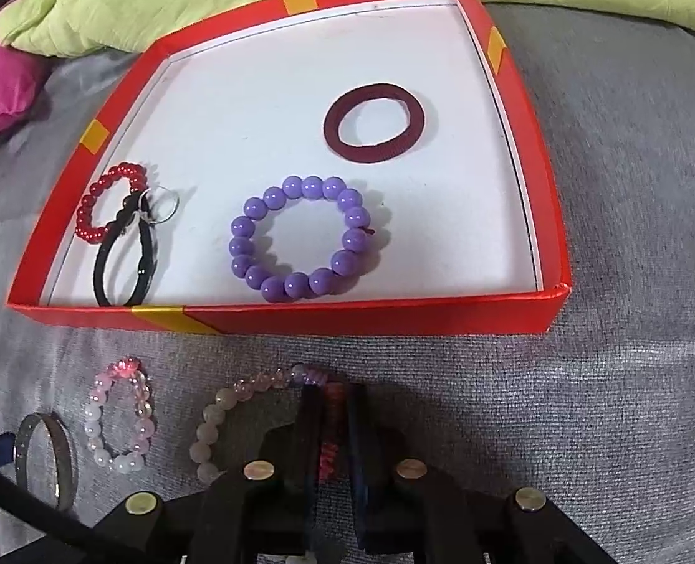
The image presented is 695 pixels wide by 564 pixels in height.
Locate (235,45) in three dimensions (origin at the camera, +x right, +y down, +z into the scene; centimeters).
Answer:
(-9.0, -20.0, 26.7)

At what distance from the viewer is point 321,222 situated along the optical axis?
0.497ft

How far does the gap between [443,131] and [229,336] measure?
0.420ft

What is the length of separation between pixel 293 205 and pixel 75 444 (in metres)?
0.154

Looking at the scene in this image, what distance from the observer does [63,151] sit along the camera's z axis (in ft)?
0.938

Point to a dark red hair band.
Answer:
(374, 124)

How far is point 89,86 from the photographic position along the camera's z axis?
0.385 m

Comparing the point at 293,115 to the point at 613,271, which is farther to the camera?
the point at 293,115

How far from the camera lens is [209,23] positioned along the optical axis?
0.260m

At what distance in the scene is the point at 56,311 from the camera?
0.479 ft

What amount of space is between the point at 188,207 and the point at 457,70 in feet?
0.534

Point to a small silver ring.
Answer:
[165, 203]

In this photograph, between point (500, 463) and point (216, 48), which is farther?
point (216, 48)

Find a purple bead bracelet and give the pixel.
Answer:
(302, 239)

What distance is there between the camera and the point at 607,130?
0.500 feet

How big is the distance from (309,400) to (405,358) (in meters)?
0.034

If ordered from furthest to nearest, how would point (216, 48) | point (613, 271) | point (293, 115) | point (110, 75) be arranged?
point (110, 75) → point (216, 48) → point (293, 115) → point (613, 271)

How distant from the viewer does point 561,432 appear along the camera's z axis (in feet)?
0.326

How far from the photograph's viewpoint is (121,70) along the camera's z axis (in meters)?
0.362

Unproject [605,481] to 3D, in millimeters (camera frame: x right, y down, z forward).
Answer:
(82, 61, 88)
